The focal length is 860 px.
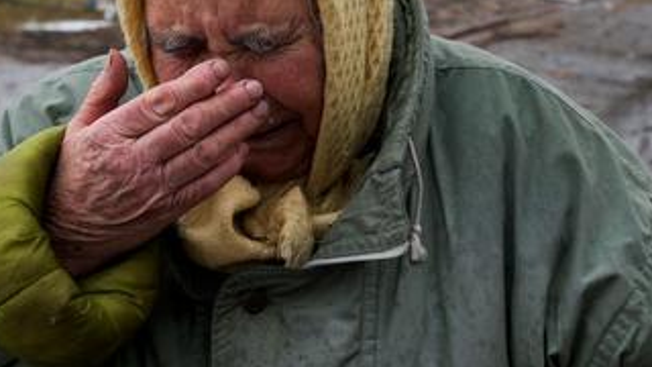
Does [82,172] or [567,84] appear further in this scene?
[567,84]

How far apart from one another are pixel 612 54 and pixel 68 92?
326 inches

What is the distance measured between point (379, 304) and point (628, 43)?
9094mm

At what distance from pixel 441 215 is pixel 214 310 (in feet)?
1.33

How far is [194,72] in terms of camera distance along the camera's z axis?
4.14 ft

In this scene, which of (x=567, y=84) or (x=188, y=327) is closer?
(x=188, y=327)

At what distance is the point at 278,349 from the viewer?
1.39m

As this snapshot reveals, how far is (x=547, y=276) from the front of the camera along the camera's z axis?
1.40m

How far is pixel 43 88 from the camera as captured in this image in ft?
6.01

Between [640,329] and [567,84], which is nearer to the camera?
[640,329]

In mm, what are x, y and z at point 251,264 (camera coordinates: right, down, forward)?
(-119, 128, 1404)

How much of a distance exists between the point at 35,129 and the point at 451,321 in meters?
0.91

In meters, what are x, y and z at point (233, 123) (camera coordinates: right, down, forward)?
(-0.14, -0.09, 1.29)

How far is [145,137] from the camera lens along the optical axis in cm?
123

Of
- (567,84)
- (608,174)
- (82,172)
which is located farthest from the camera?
(567,84)

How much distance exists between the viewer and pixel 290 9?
4.56ft

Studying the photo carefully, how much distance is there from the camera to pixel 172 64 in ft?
4.78

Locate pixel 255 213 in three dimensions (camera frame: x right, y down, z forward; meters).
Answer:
(-0.12, 0.05, 1.49)

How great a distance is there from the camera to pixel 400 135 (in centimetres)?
140

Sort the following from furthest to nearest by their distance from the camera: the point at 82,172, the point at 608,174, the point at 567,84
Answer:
the point at 567,84 > the point at 608,174 > the point at 82,172

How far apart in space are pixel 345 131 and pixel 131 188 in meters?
0.40

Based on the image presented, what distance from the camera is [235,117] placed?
129cm

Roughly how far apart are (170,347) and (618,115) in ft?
20.2
